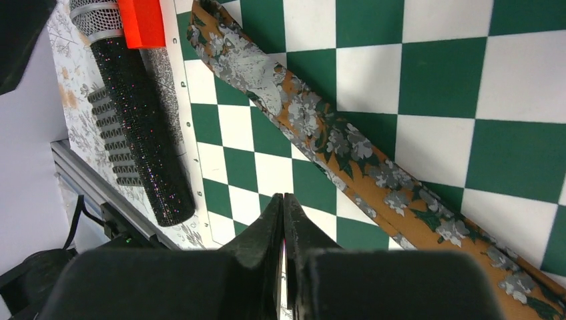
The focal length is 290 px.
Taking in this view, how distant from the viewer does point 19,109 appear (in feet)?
1.64

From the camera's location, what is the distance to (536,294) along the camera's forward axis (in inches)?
5.34

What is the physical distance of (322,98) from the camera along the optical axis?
7.28 inches

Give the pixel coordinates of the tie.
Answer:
(321, 127)

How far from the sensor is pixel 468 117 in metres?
0.14

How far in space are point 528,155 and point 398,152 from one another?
59 millimetres

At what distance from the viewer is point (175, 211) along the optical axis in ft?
0.96

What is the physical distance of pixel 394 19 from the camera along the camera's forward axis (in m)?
0.15

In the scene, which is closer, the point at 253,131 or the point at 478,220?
the point at 478,220

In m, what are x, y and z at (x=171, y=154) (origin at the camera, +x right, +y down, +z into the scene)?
(-0.116, -0.009, 0.292)

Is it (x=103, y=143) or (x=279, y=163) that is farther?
(x=103, y=143)

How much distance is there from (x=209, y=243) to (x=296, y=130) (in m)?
0.19

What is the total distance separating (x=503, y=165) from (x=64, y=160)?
672 millimetres

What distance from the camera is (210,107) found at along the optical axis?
0.25 m

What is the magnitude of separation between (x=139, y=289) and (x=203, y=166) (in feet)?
0.85

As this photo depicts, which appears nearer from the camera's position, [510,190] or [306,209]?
[510,190]

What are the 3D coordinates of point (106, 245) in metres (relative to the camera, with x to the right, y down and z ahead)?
(-0.258, 0.118, 0.412)

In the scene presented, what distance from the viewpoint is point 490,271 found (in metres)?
0.14
